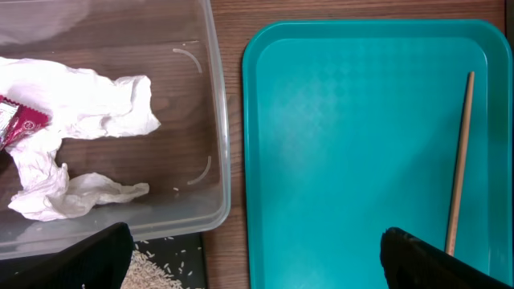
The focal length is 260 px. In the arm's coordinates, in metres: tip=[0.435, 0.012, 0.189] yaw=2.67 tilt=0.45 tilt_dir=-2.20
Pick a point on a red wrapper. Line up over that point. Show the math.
Red wrapper: at (21, 124)
Where the gripper would land: (243, 174)
Gap right in the picture ≈ -0.197 m
Gap up in the picture ≈ 0.048 m
Picture right, in the arm's axes = (cos(yaw), sin(yaw)) = (cos(2.67), sin(2.67)) = (-0.891, 0.454)
Picture up, in the arm's axes = (-sin(yaw), cos(yaw)) = (-0.454, -0.891)
Move = gap right · picture right + gap up · picture up = -0.197 · (-0.891, 0.454) + 0.048 · (-0.454, -0.891) = (0.154, -0.132) m
New position = tip + move = (0.435, 0.012) + (0.154, -0.132) = (0.589, -0.120) m
Length of the move = √(0.154² + (-0.132)²) = 0.203 m
Already lined up (within 0.02 m)? 0.203 ≥ 0.02, so no
